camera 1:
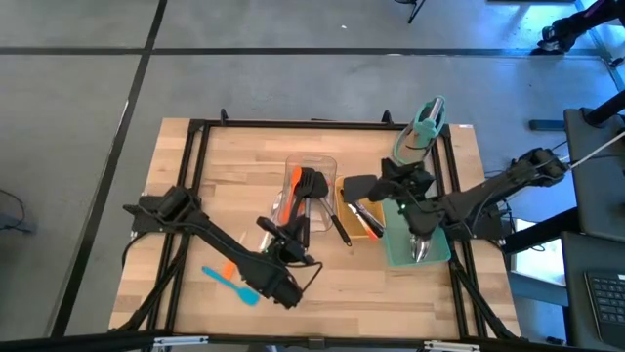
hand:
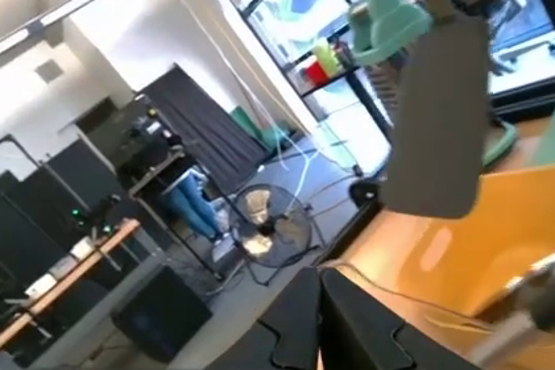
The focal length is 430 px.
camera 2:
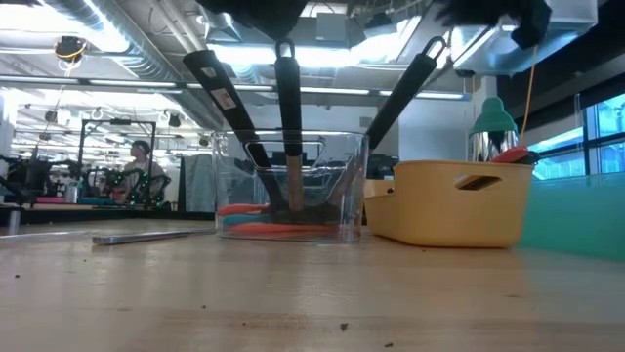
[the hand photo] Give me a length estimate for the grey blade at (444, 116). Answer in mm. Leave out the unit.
121
